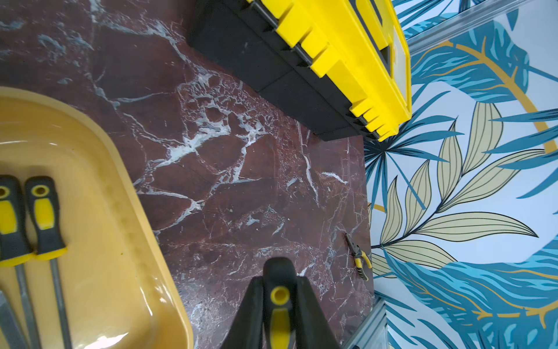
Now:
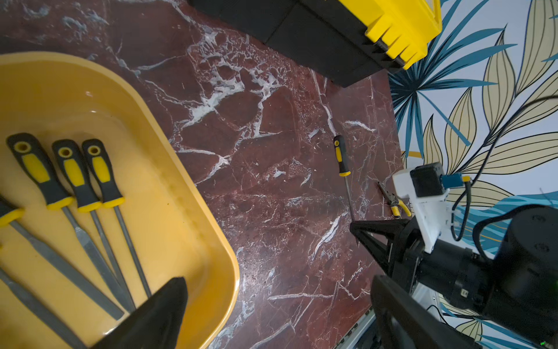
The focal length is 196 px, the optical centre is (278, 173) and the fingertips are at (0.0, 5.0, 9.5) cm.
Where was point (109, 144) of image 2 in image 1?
[63, 183]
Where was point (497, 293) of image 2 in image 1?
out of view
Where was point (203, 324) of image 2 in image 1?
out of view
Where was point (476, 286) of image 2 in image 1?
out of view
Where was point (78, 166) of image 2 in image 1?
[13, 209]
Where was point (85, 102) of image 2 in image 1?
[43, 133]
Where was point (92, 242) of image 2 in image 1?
[8, 305]
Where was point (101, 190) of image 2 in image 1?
[38, 238]
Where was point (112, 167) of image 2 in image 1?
[59, 211]
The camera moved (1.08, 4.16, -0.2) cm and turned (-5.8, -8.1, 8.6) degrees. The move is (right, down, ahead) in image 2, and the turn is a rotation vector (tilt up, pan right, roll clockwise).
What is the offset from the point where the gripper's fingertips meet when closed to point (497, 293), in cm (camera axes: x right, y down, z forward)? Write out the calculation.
In image 1: out of view, so can't triangulate
Estimated depth ≈ 18.9 cm
Right of the camera ≈ 21.2 cm
Down from the camera ≈ 10.9 cm
Offset = (right, down, depth) - fingertips = (21.2, 10.9, 18.9) - (0.0, 5.0, 9.5) = (21.2, 5.9, 9.4) cm
If I closed now, would that point be between the fingertips? no
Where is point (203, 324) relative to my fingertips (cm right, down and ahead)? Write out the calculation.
In image 1: out of view, so can't triangulate
Estimated depth ≈ 18.8 cm
Right of the camera ≈ -7.2 cm
Down from the camera ≈ 13.6 cm
Offset = (right, down, depth) - fingertips = (-7.2, 13.6, 18.8) - (0.0, 5.0, 9.5) = (-7.2, 8.6, 9.3) cm
If I closed now, would that point be between the fingertips? no
